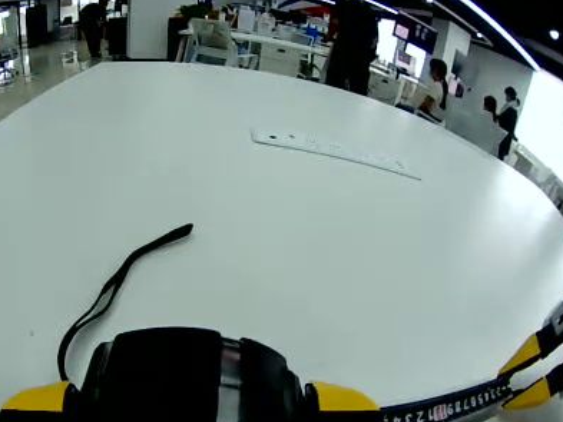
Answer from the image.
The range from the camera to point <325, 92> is 85 centimeters.
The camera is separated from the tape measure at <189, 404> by 6 centimeters.
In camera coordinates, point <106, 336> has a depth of 14 centimeters.
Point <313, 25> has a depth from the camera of 426 centimeters.
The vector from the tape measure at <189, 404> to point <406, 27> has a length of 397 centimeters.
